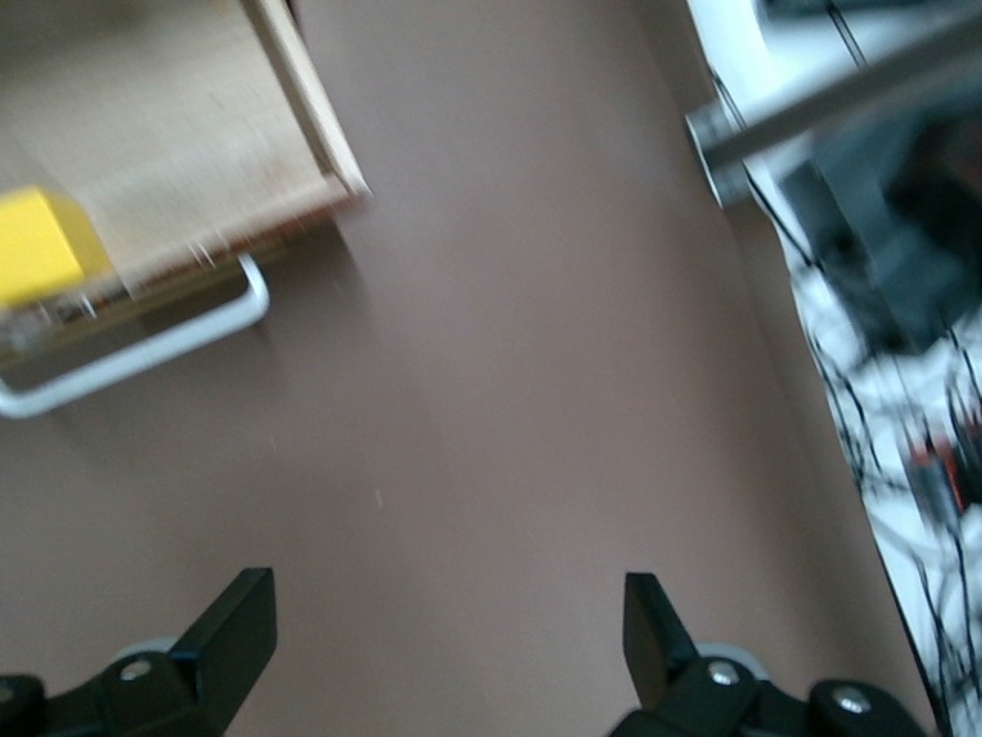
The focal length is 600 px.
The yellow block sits 29.8 centimetres from the gripper's fingertips.
